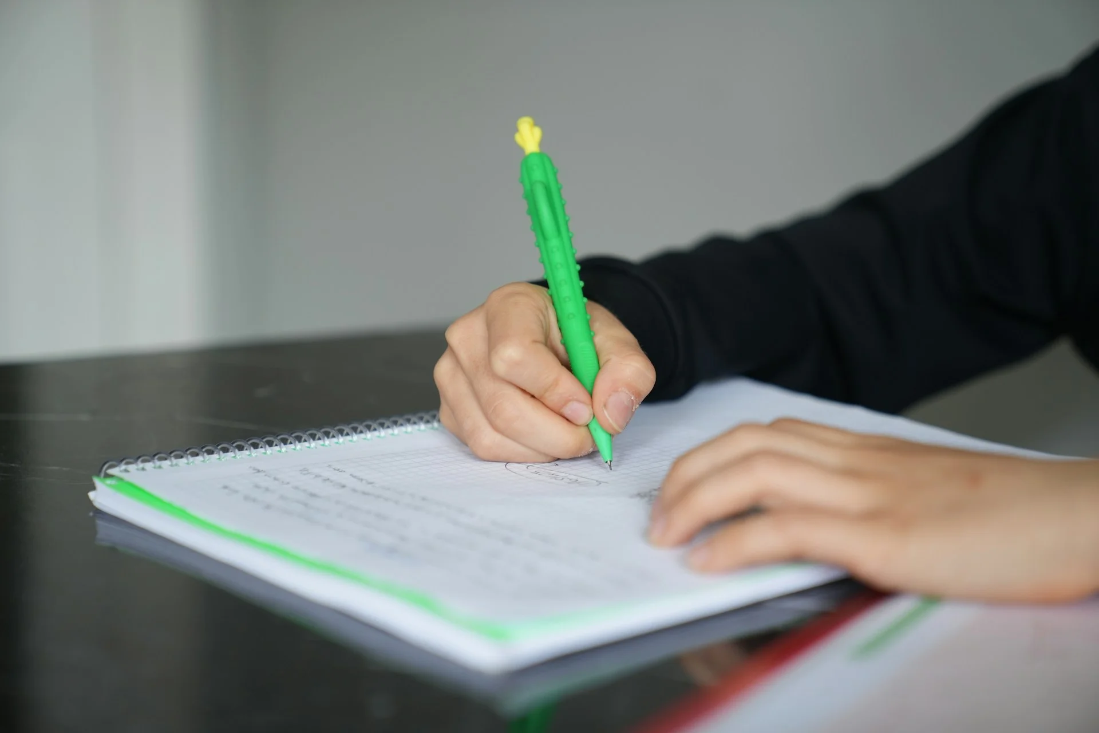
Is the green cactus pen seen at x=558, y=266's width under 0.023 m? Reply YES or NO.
YES
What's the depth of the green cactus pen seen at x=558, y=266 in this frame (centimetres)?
It's roughly 61.9 cm from the lens.
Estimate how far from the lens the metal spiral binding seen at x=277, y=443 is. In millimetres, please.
Depth: 617 mm.
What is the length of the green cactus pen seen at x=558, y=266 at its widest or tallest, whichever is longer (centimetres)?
About 13.9 cm.
